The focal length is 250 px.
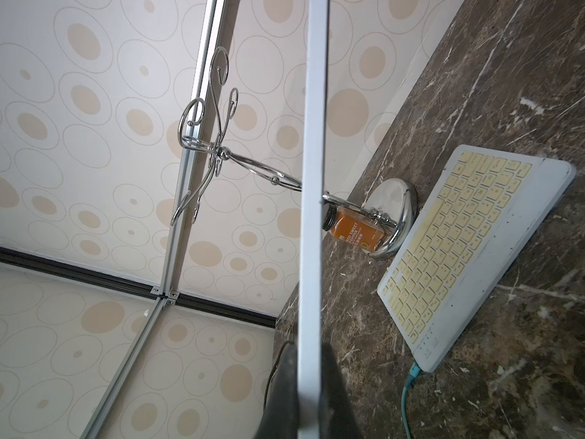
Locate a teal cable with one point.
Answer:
(408, 383)

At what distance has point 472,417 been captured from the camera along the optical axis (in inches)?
8.61

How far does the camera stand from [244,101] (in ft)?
1.93

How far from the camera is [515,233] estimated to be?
226mm

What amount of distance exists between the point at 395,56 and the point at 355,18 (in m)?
0.12

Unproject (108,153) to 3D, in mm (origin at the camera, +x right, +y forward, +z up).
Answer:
(-466, 655, 157)

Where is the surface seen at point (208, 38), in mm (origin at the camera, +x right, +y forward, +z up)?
(-164, 492, 332)

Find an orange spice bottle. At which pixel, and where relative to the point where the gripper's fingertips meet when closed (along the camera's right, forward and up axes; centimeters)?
[358, 231], offset (10.2, 30.1, 3.2)

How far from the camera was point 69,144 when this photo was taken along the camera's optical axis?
642 millimetres

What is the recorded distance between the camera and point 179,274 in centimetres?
88.7

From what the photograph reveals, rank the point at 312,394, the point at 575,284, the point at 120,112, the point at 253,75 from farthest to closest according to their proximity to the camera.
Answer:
1. the point at 120,112
2. the point at 253,75
3. the point at 575,284
4. the point at 312,394

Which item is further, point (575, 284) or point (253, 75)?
point (253, 75)

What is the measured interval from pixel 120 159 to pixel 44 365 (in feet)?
1.74

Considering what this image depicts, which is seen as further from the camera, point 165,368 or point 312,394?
point 165,368

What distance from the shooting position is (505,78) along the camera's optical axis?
29.7 cm

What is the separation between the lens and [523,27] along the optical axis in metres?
0.29

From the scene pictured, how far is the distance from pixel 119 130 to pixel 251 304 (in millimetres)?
667

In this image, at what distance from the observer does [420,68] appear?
52.0 centimetres

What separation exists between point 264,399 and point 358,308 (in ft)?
1.82
